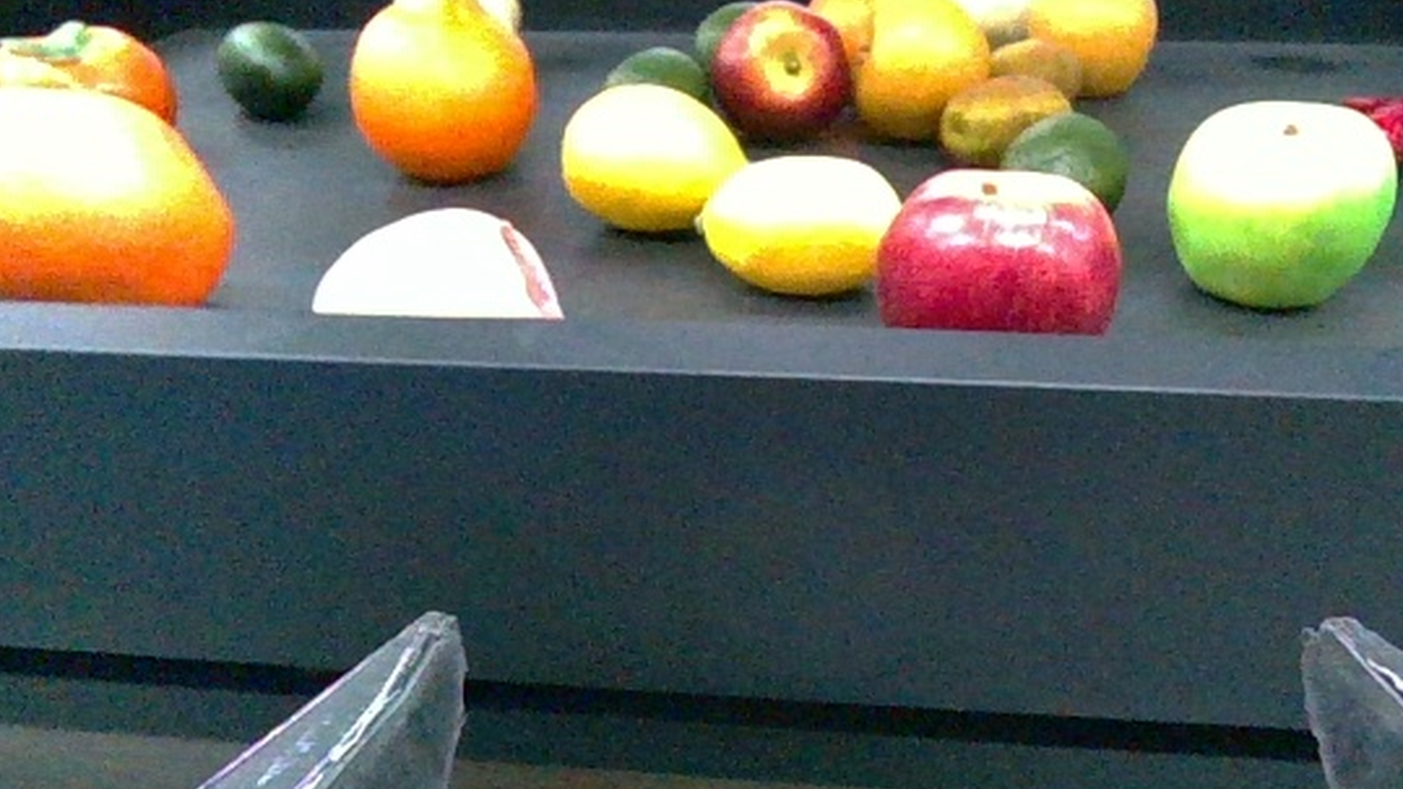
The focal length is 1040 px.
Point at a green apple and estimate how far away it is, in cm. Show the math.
Position in the image: (1279, 199)
Edge pixels: (1167, 205), (1396, 205)
Size in pixels = 1396 − 1167 = 229 px
True size ≈ 8.1 cm
Distance = focal length × true size / size in pixels = 1040 × 8.1 / 229 = 36.8 cm
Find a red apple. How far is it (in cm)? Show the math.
Position in the image: (1000, 253)
Edge pixels: (881, 246), (1121, 256)
Size in pixels = √((1121 − 881)² + (256 − 246)²) = 240 px
True size ≈ 7.6 cm
Distance = focal length × true size / size in pixels = 1040 × 7.6 / 240 = 32.9 cm
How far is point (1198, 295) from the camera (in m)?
0.410
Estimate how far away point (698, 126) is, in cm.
45.9
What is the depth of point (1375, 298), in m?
0.408
